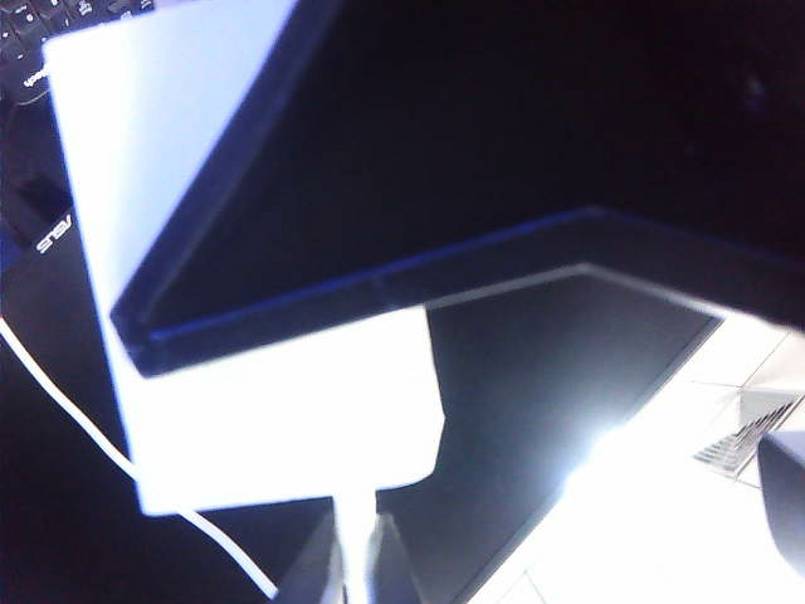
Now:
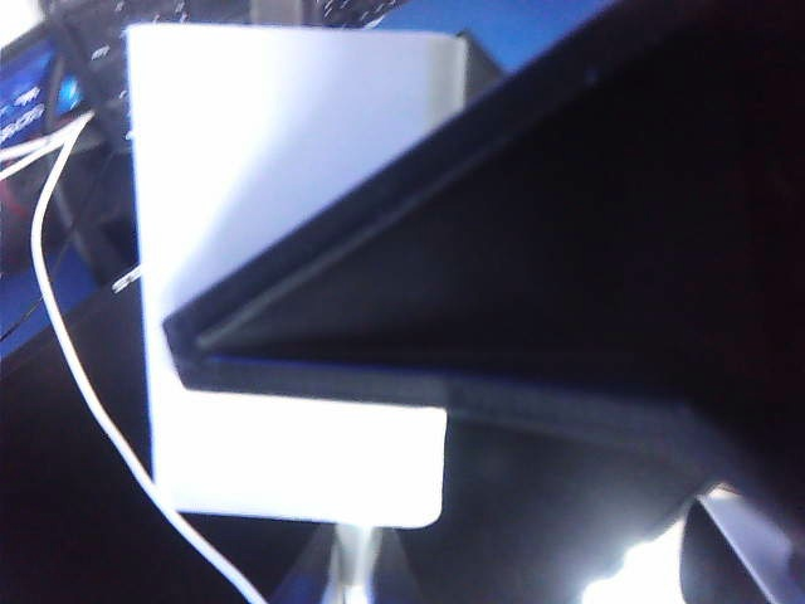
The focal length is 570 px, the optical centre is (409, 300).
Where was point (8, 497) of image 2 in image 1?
out of view
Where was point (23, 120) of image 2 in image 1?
out of view
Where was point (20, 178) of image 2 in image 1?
out of view
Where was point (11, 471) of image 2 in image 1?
out of view
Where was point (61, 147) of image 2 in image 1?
out of view
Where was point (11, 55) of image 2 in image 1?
out of view
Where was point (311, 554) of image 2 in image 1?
on the gripper
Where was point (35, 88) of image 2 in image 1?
out of view
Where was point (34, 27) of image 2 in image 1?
out of view
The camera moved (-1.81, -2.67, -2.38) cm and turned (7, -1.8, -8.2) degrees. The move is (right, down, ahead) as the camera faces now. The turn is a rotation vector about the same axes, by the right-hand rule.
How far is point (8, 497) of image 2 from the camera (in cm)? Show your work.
Match in image 1: out of view, so can't triangulate
Depth by eye ≈ 38.7 cm
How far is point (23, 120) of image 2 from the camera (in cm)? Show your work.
Match in image 1: out of view, so can't triangulate
Depth by eye ≈ 39.2 cm
